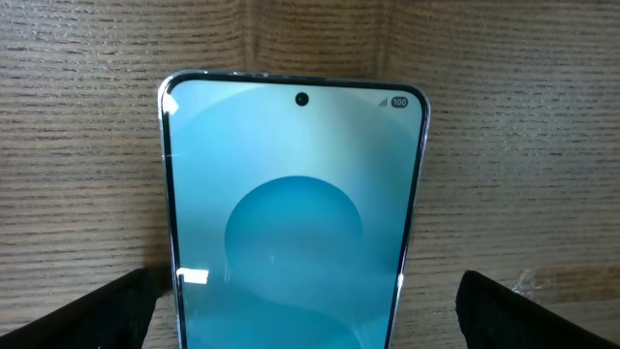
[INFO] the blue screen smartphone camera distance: 8.8 cm
